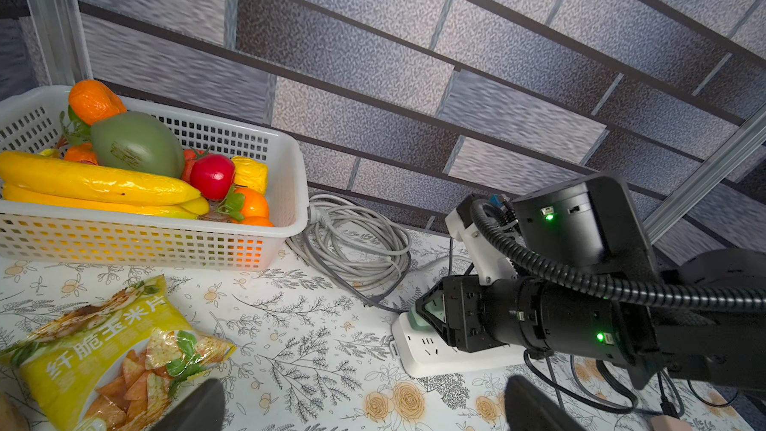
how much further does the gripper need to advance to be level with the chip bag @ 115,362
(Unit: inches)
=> approx. 4.0 in
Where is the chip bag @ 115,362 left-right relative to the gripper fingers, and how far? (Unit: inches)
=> 8.0 in left
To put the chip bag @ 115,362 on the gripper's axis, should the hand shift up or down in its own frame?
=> down
